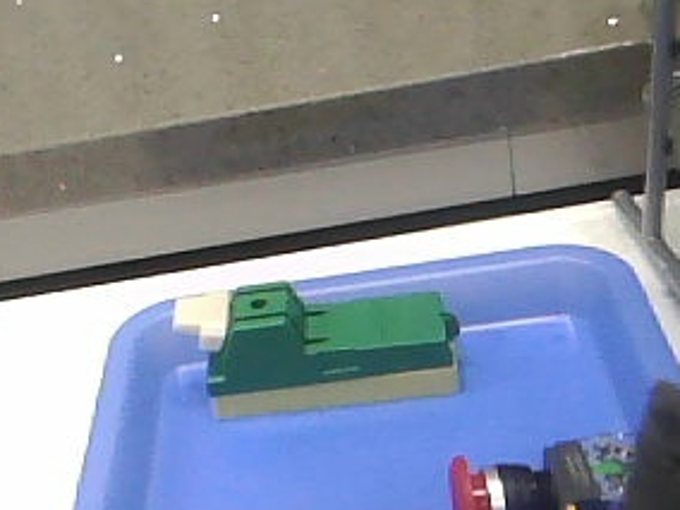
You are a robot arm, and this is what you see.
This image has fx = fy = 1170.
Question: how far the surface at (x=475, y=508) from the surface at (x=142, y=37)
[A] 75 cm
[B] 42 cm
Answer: [B] 42 cm

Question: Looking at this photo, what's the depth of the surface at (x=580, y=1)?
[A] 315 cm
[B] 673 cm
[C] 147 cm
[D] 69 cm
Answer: [D] 69 cm

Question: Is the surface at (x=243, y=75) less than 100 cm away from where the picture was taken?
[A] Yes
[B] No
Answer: [A] Yes

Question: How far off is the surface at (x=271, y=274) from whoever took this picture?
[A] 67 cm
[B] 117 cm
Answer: [A] 67 cm

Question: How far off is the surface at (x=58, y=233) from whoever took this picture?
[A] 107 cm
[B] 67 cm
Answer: [B] 67 cm

